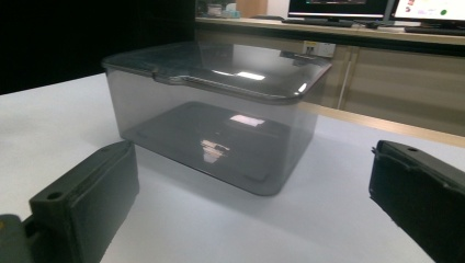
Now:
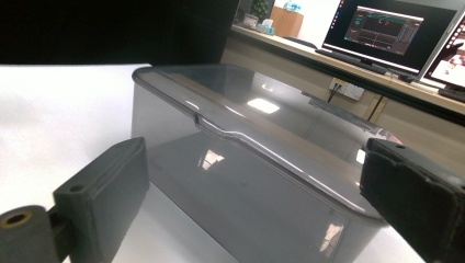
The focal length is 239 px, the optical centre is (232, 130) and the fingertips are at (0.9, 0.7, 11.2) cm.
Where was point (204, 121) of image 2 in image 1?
[159, 75]
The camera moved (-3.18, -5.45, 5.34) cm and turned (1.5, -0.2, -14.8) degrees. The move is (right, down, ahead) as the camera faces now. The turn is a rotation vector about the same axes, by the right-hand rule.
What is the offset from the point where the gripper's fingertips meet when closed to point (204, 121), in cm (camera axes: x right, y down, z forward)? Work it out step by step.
Match in image 1: (159, 75)
Lens distortion: small
Without the rotation = (159, 75) rotated by (-1.5, 0.2, 14.8) degrees = (176, 65)
Disparity in y = 65 - 121 = -56 px
Pixels from centre = 65 - 130 = -65 px
Depth = (focal length * move down - pixels from centre * move ahead) / disparity = (239 * (-5.45) - (-65) * 5.34) / (-56) = (-1302.55 - (-347.1)) / (-56) = -955.45 / (-56) = 17.1 cm
Right of the camera = (x - centre x) * depth / focal length = (204 - 232) * 17.1 / 239 = -2.0 cm
Down from the camera = (y - centre y) * depth / focal length = (121 - 130) * 17.1 / 239 = -0.6 cm
Offset = (right, down, depth) - fingertips = (-2.0, -0.6, 17.1) - (0.9, 0.7, 11.2) = (-2.9, -1.3, 5.9) cm
Between the fingers? no
